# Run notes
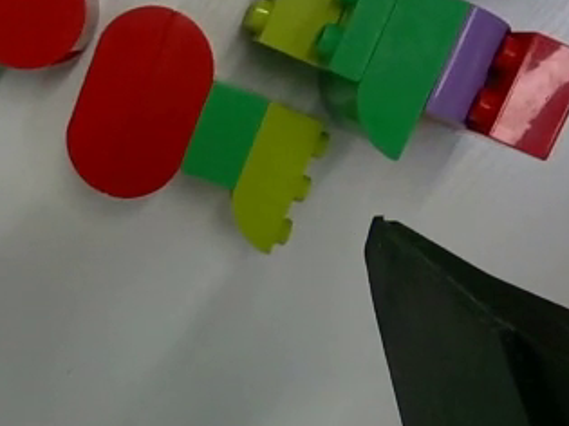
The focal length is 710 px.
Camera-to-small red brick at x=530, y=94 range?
0.202 m

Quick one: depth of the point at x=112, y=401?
0.277 m

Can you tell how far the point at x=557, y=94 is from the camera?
0.203 m

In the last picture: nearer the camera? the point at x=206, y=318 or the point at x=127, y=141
The point at x=127, y=141

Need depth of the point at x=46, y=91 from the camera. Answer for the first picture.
0.245 m

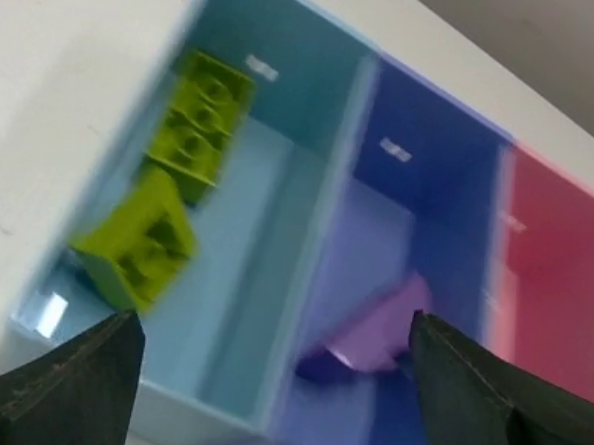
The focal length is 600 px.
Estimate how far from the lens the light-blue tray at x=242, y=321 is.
0.242 m

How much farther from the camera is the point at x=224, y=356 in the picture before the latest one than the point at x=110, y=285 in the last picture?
0.062 m

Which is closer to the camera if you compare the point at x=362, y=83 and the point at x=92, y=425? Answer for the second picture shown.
The point at x=92, y=425

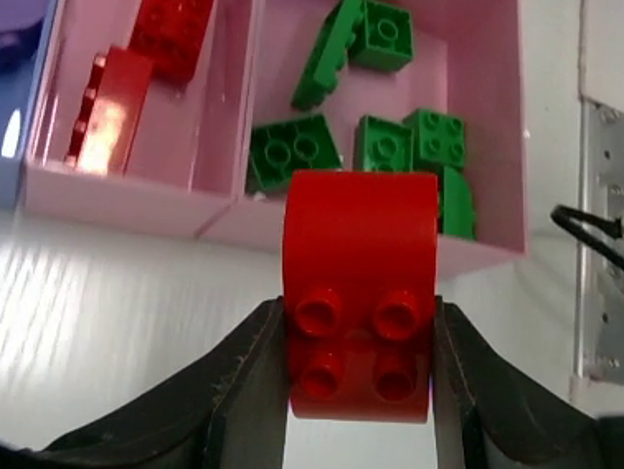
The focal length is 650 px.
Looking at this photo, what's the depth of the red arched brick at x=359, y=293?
0.135 m

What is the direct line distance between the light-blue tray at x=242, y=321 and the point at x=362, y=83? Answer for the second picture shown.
0.109 m

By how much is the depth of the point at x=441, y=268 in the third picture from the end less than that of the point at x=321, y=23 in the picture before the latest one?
0.132 m

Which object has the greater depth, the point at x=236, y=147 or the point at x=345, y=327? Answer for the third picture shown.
The point at x=236, y=147

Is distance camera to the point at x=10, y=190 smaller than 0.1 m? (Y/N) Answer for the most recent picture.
N

